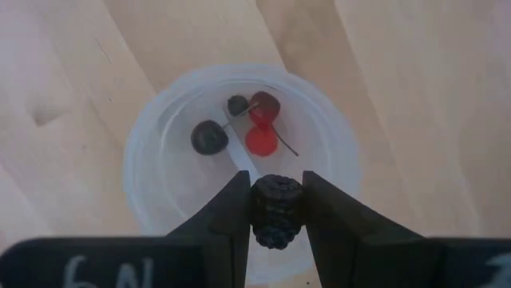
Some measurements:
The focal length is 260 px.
1. To focus on the red fruit located at (261, 141) instead of the dark wrinkled fruit located at (275, 190), should a photographer set the lens nearer or farther?
farther
2. A list sorted from nearest to farthest from the camera puts the dark wrinkled fruit located at (275, 190) before the red fruit located at (261, 141). Is that order correct or wrong?
correct
